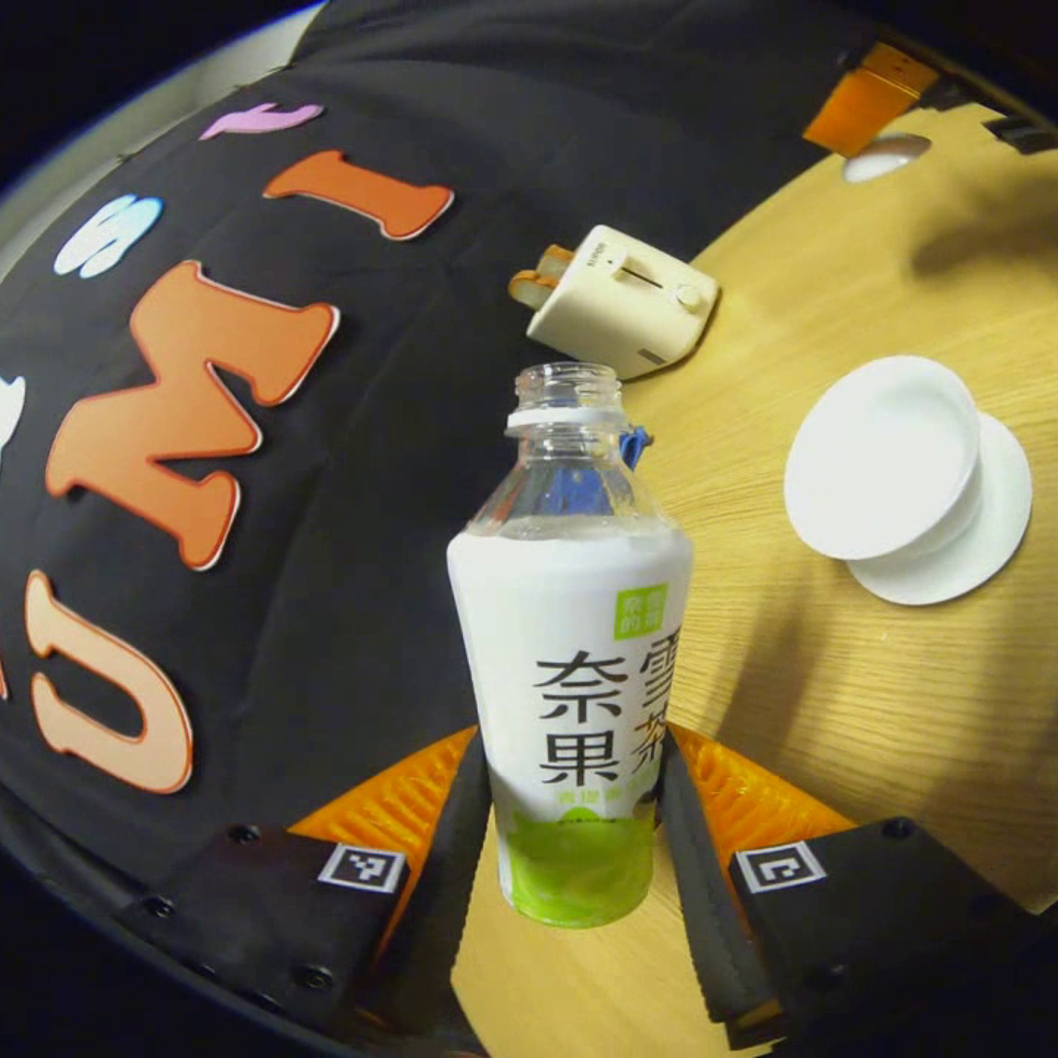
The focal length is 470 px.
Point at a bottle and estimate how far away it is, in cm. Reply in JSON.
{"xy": [567, 647], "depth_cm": 9.1}
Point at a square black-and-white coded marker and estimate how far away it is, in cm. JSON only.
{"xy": [362, 869], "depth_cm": 5.9}
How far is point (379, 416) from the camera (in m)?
0.477
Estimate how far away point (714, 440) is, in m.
0.305
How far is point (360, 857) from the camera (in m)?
0.064
